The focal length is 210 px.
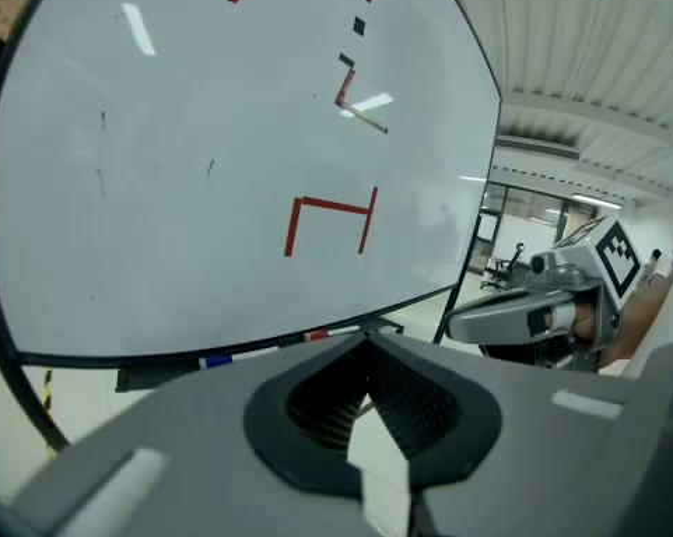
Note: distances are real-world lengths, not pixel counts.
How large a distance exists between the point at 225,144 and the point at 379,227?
0.932ft

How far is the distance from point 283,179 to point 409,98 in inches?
11.38

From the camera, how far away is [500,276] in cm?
345.4

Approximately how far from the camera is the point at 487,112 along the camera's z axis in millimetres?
515

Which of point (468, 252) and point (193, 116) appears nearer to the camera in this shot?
point (193, 116)

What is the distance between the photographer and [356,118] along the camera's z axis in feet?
0.85

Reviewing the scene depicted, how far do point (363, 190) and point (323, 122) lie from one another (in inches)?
4.93

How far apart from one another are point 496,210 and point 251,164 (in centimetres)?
462.6

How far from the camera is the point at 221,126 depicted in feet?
0.58

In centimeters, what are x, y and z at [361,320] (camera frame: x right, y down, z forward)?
(5.2, 11.4, 45.4)

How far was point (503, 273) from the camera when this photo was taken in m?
3.41

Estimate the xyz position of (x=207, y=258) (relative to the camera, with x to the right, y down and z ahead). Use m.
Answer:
(-0.146, -0.008, 0.227)

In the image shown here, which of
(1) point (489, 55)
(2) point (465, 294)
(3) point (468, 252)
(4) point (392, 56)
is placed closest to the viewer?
(4) point (392, 56)

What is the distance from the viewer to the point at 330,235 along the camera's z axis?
322 millimetres

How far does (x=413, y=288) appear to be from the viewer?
0.57m

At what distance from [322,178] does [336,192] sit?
32 millimetres

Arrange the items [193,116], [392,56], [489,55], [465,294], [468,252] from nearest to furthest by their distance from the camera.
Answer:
[193,116] → [392,56] → [468,252] → [489,55] → [465,294]

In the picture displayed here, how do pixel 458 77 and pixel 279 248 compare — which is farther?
pixel 458 77

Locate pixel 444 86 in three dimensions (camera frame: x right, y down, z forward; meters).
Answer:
(0.241, -0.420, 0.334)

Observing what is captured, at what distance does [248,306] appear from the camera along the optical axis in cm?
28.4

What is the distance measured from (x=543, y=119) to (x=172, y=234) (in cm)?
360.3

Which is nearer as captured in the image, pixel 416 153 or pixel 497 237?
pixel 416 153

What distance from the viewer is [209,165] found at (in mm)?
188
